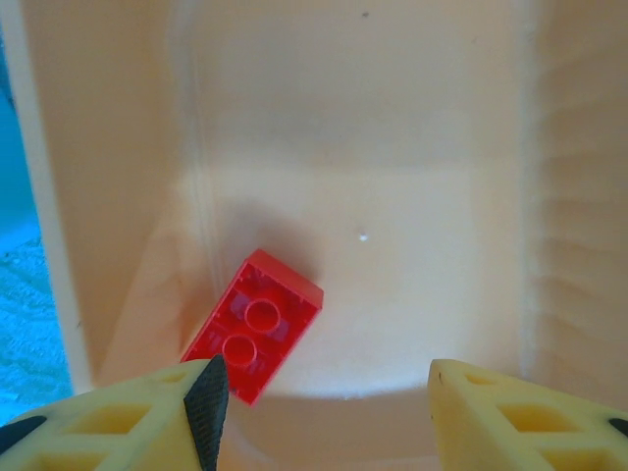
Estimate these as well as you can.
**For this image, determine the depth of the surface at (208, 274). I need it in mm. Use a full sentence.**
The estimated depth of the surface at (208, 274) from the camera is 149 mm.

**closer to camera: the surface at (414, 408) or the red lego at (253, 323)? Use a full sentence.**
From the camera's viewpoint, the closer of the surface at (414, 408) and the red lego at (253, 323) is the red lego at (253, 323).

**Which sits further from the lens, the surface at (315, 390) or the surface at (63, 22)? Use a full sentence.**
Of the surface at (63, 22) and the surface at (315, 390), the camera is farther from the surface at (315, 390).

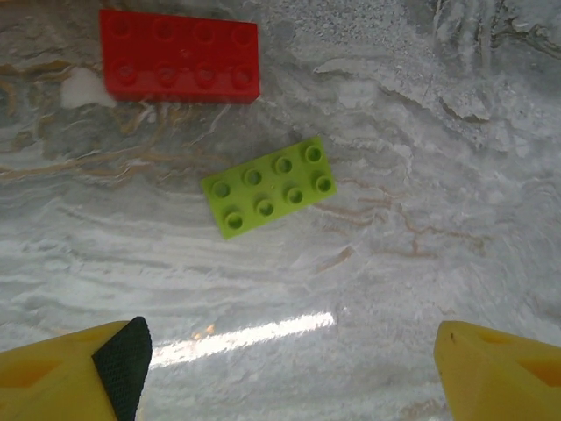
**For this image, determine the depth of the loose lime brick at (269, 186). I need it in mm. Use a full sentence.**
The estimated depth of the loose lime brick at (269, 186) from the camera is 168 mm.

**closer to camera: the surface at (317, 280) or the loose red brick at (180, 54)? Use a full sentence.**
From the camera's viewpoint, the closer of the surface at (317, 280) and the loose red brick at (180, 54) is the loose red brick at (180, 54).

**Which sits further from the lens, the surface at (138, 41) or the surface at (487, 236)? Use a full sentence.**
Of the surface at (487, 236) and the surface at (138, 41), the camera is farther from the surface at (487, 236).

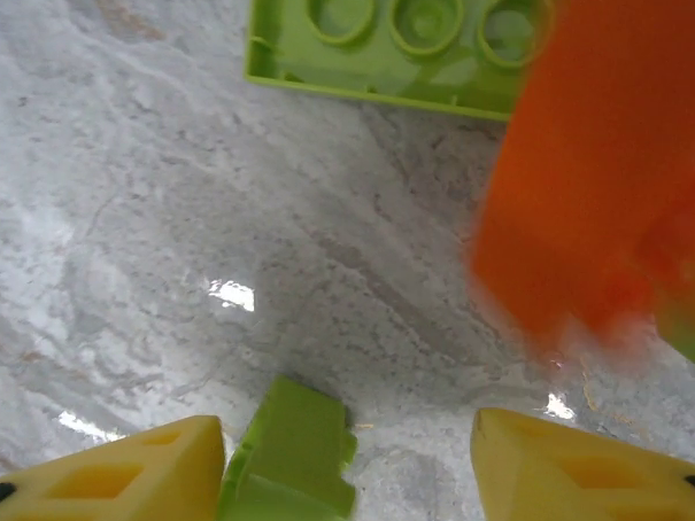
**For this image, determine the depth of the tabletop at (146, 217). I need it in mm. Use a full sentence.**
The estimated depth of the tabletop at (146, 217) from the camera is 110 mm.

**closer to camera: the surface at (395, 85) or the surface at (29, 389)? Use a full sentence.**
From the camera's viewpoint, the closer of the surface at (395, 85) and the surface at (29, 389) is the surface at (395, 85).

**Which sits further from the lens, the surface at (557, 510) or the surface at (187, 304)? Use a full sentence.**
Of the surface at (187, 304) and the surface at (557, 510), the camera is farther from the surface at (187, 304).

